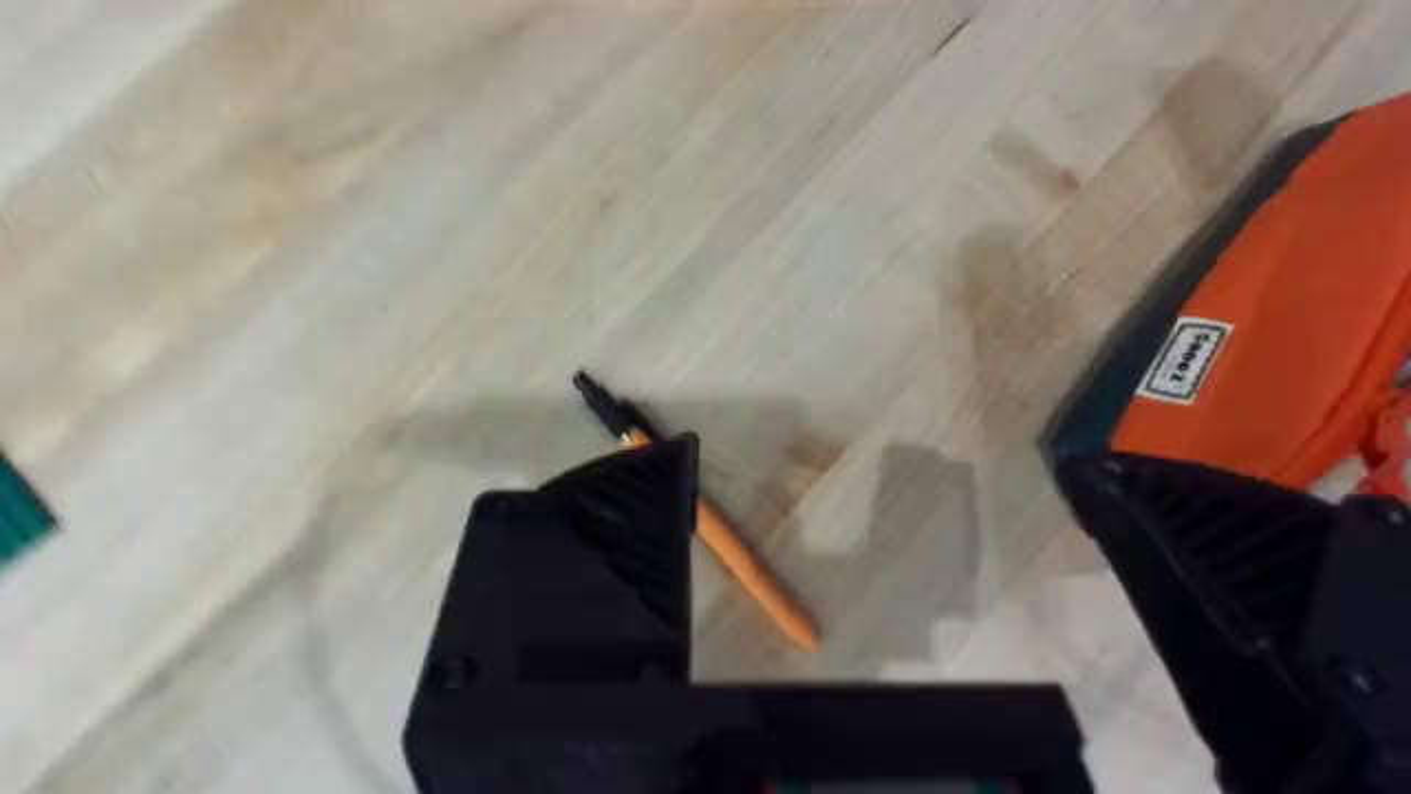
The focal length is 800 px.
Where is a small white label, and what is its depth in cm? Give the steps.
Position in the image: (1173, 378)
Opposite edges: (1162, 401), (1206, 320)
Span in the image = √((1206 - 1162)² + (401 - 320)²) = 92 px
True span ≈ 3.7 cm
Distance = focal length × true span / span in the image = 800 × 3.7 / 92 = 32.2 cm
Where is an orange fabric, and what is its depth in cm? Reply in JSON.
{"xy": [1306, 287], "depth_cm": 28.6}
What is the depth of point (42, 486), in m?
0.312
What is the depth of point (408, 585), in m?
0.318
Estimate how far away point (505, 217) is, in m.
0.340
